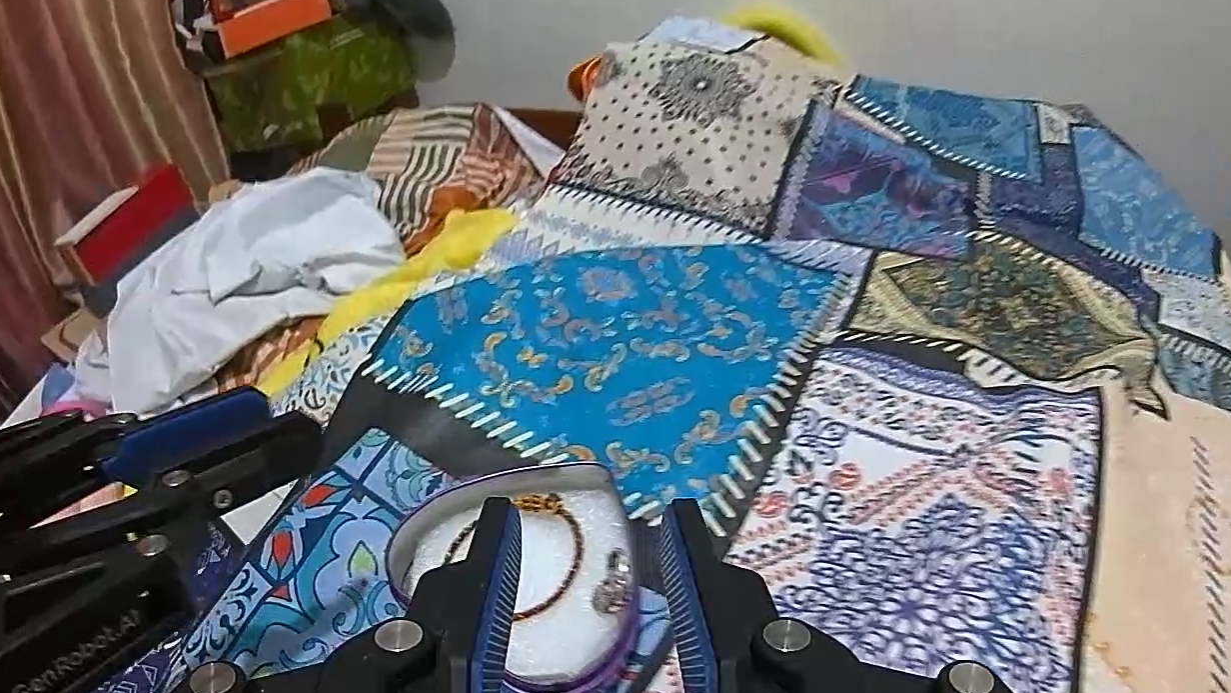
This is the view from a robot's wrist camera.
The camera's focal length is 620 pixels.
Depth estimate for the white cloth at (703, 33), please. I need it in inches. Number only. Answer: 25.9
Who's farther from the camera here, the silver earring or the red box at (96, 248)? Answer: red box
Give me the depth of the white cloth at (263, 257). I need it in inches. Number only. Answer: 27.9
